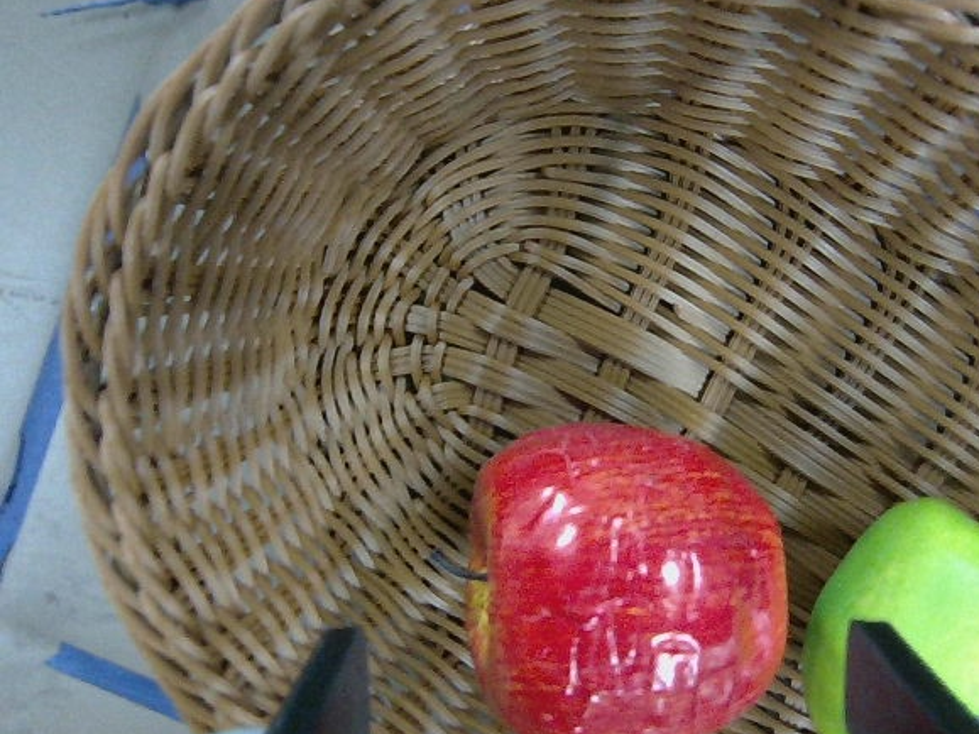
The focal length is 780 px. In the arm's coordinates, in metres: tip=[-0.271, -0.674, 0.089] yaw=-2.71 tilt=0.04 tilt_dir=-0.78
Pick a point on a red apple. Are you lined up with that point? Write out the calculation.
Red apple: at (626, 618)
Spot straight below the gripper: (603, 644)
Gap right in the picture ≈ 0.005 m
Gap up in the picture ≈ 0.006 m
Picture right, in the arm's axes = (cos(yaw), sin(yaw)) = (cos(-2.71), sin(-2.71)) = (-0.908, -0.418)
Picture up, in the arm's axes = (-sin(yaw), cos(yaw)) = (0.418, -0.908)
Move = gap right * picture right + gap up * picture up = 0.005 * (-0.908, -0.418) + 0.006 * (0.418, -0.908) = (-0.002, -0.008) m
Goal = tip + move = (-0.271, -0.674) + (-0.002, -0.008) = (-0.273, -0.682) m
Length of the move = sqrt((-0.002)^2 + (-0.008)^2) = 0.008 m
Lined up (within 0.02 m)? 0.008 < 0.02, so yes
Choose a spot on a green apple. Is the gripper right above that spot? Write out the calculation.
Green apple: at (978, 604)
Spot straight below the gripper: (603, 644)
Gap right in the picture ≈ 0.089 m
Gap up in the picture ≈ -0.001 m
Picture right, in the arm's axes = (cos(yaw), sin(yaw)) = (cos(-2.71), sin(-2.71)) = (-0.908, -0.418)
Picture up, in the arm's axes = (-sin(yaw), cos(yaw)) = (0.418, -0.908)
Move = gap right * picture right + gap up * picture up = 0.089 * (-0.908, -0.418) + (-0.001) * (0.418, -0.908) = (-0.081, -0.036) m
Goal = tip + move = (-0.271, -0.674) + (-0.081, -0.036) = (-0.352, -0.710) m
Length of the move = sqrt((-0.081)^2 + (-0.036)^2) = 0.089 m
Lined up (within 0.02 m)? 0.089 >= 0.02, so no
